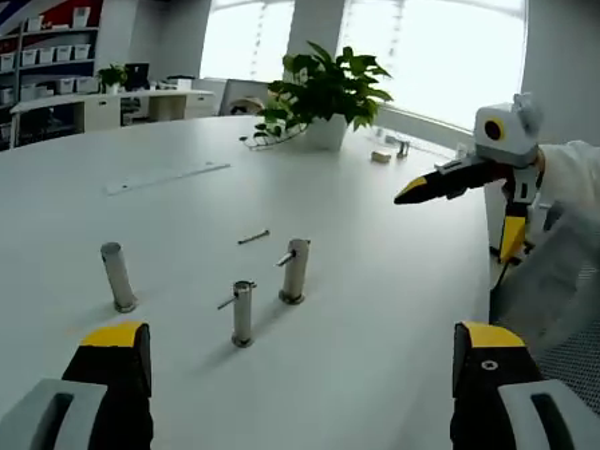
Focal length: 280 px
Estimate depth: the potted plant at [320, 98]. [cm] 83.0 cm
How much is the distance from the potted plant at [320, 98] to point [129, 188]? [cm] 63.5 cm
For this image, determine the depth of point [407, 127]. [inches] 89.2 in
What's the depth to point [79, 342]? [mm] 175 mm
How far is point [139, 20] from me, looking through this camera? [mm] 3594 mm
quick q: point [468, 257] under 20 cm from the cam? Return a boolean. false
